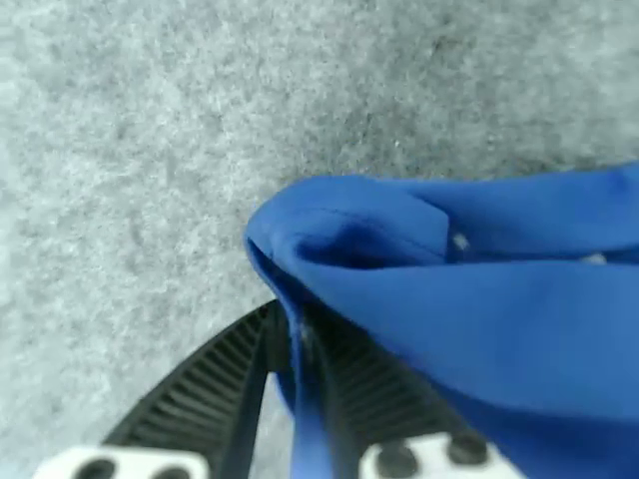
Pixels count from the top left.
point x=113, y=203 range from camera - 0.139 m
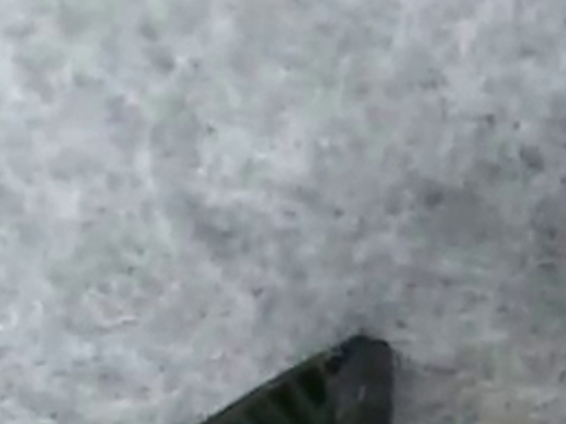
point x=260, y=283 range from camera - 0.160 m
